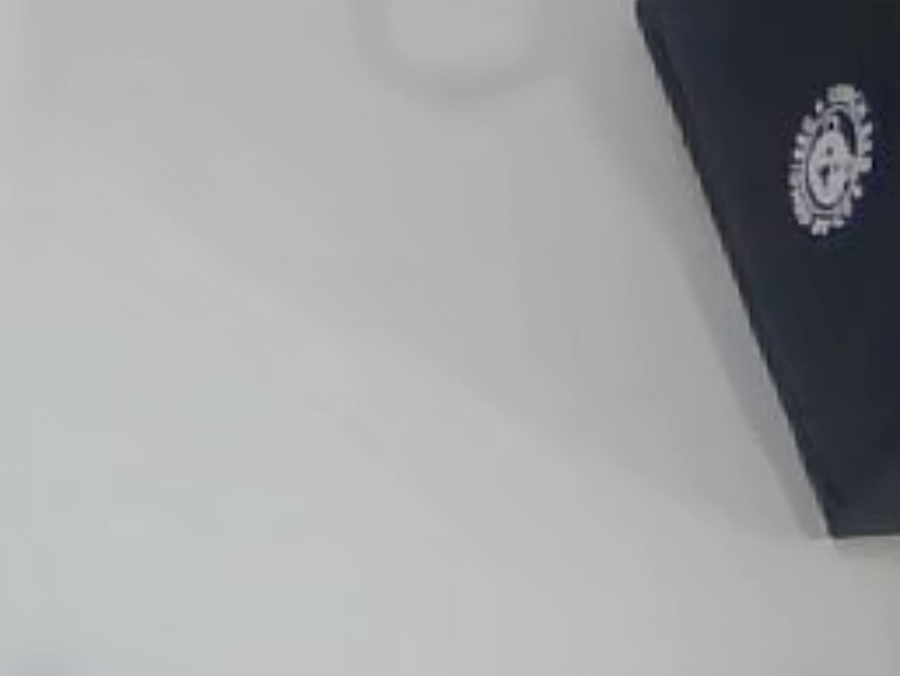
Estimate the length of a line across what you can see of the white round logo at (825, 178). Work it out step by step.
True span ≈ 3.5 cm
Edges: (808, 229), (855, 90)
Span in the image = √((855 − 808)² + (229 − 90)²) = 147 px
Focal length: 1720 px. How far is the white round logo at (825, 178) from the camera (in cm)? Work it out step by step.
Distance = focal length × true span ÷ span in the image = 1720 × 3.5 ÷ 147 = 41.0 cm
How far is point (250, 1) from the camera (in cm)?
55.5
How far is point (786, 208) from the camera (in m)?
0.42
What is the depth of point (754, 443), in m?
0.43
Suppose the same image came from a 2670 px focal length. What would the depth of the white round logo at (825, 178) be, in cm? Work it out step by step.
Distance = focal length × true span ÷ span in the image = 2670 × 3.5 ÷ 147 = 63.6 cm
